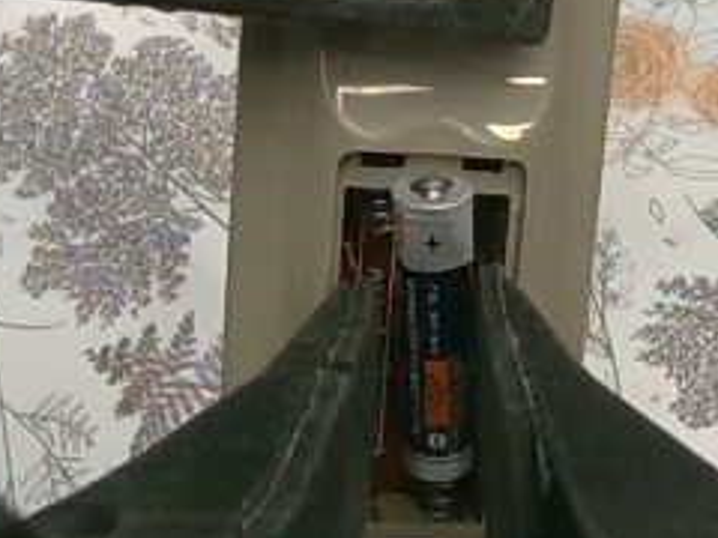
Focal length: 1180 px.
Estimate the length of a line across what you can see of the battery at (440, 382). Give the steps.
Real span ≈ 4.4 cm
Edge pixels: (431, 174), (446, 511)
Apparent span = √((446 − 431)² + (511 − 174)²) = 337 px
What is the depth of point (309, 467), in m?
0.09
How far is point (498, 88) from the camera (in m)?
0.15
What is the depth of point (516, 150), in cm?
14.7
